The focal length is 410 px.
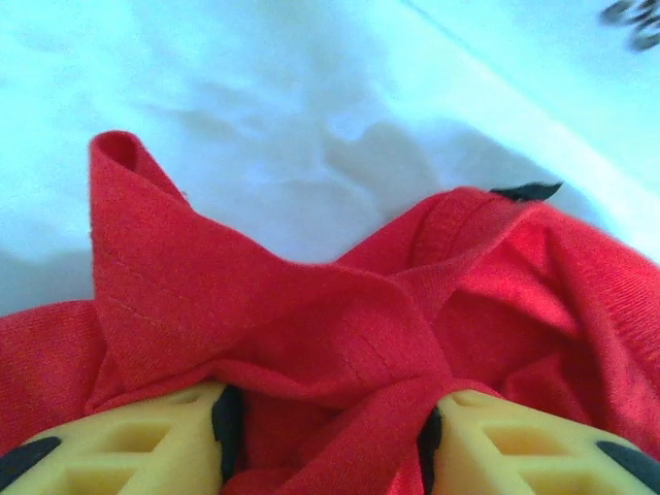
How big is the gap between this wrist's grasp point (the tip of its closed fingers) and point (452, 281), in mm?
41

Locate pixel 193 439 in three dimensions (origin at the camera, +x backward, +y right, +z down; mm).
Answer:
(-69, -22, 32)

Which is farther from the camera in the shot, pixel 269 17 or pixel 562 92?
pixel 562 92

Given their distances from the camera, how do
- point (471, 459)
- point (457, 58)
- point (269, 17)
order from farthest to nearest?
1. point (457, 58)
2. point (269, 17)
3. point (471, 459)

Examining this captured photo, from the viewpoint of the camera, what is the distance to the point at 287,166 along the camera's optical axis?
110mm

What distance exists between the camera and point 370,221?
11.9 cm

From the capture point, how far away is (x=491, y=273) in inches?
4.60

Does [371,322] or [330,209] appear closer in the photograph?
[371,322]

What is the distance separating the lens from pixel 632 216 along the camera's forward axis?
0.166 metres

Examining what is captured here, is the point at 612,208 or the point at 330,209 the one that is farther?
the point at 612,208

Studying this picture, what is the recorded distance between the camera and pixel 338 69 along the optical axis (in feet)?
0.389

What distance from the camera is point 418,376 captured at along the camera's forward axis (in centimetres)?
8.3

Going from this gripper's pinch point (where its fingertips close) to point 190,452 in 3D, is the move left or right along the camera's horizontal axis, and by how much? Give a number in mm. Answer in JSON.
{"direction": "left", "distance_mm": 23}

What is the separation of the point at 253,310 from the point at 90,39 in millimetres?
75

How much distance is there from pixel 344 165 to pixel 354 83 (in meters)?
0.026

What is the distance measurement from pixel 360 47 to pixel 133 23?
63mm

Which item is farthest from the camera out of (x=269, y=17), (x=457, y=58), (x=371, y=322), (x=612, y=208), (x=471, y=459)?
(x=612, y=208)

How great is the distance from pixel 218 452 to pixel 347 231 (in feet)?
0.209

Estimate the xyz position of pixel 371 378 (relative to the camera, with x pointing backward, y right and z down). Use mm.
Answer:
(-80, 10, 25)

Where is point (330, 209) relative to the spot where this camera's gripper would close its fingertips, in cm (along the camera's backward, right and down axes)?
(-2.0, 0.1, -4.6)

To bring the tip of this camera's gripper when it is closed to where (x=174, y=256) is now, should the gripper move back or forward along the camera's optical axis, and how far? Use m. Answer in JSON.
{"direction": "back", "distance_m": 0.018}

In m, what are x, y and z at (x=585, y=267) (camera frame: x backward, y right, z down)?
(-0.116, 0.075, 0.005)

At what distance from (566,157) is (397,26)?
3.22 inches

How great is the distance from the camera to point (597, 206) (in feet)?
0.520

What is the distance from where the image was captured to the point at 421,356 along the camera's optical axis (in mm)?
85

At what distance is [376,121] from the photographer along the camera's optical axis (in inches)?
4.81
